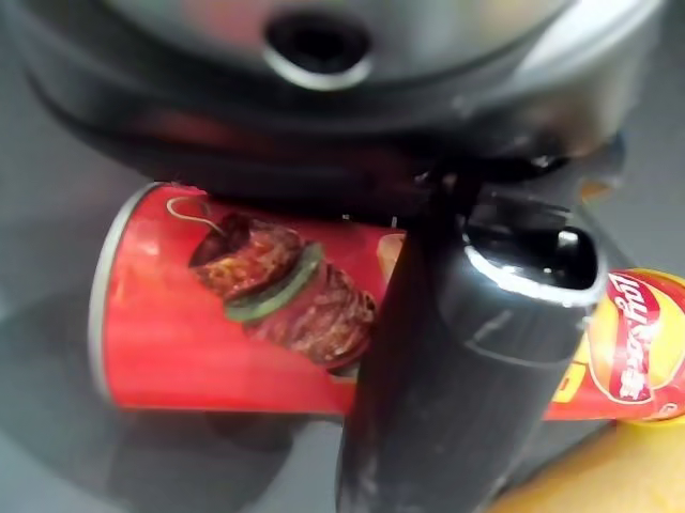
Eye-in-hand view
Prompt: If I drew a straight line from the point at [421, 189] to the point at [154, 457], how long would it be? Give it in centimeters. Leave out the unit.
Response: 12.1

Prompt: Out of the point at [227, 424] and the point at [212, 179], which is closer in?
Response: point at [212, 179]

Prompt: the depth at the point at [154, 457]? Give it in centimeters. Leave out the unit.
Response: 10.9

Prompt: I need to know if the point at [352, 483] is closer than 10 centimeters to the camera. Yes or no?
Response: yes

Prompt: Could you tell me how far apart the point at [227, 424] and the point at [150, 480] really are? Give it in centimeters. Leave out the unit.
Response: 2.7

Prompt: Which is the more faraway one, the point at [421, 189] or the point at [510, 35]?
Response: point at [421, 189]

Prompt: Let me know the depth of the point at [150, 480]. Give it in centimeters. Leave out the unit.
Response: 10.7

